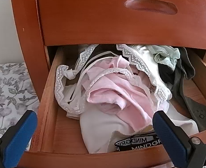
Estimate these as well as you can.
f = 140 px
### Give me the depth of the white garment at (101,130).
0.192 m.

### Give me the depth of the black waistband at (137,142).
0.164 m.

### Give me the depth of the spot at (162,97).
0.184 m.

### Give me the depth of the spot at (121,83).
0.189 m.

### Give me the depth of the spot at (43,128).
0.156 m.

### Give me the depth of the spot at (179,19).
0.208 m.

